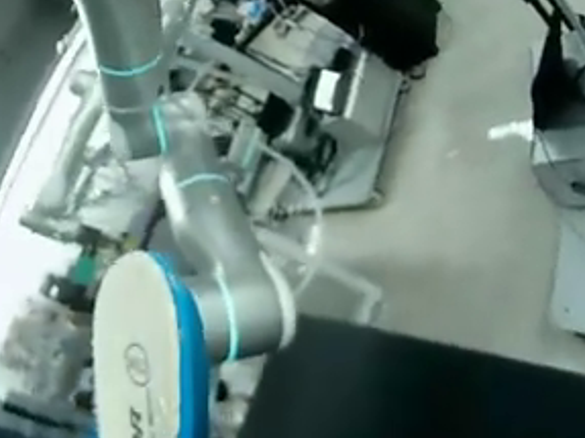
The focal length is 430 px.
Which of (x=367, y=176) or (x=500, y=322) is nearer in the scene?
(x=500, y=322)

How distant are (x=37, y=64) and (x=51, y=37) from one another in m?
0.38

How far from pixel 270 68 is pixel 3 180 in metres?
3.64

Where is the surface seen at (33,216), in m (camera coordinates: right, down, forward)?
(-0.862, -0.036, 1.274)

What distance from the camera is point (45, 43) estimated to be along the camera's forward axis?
414.5 cm

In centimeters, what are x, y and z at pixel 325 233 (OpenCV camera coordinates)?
(16.7, 6.9, 221.4)

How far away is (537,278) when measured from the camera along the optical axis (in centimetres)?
111.0

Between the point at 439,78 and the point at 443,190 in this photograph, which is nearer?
the point at 443,190

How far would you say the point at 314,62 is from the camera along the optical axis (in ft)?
7.42

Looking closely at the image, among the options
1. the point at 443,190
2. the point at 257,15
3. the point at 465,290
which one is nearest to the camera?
the point at 465,290

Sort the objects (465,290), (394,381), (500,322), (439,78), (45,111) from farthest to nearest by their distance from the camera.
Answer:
(45,111) → (439,78) → (465,290) → (500,322) → (394,381)

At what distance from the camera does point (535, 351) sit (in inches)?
40.01

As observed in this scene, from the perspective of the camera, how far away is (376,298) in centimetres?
165.3

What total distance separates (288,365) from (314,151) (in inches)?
69.70

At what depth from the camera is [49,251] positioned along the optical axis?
4348mm

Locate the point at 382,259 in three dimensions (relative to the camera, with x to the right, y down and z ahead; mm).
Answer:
(370, 153, 1743)

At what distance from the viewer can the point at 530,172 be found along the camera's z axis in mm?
1269

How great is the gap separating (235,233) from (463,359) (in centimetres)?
28.3

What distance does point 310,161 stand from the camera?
237.1 cm

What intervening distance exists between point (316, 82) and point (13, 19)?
3.42m

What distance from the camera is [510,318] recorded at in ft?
3.72

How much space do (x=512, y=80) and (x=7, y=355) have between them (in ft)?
17.50

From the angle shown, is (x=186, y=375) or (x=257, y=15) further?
(x=257, y=15)
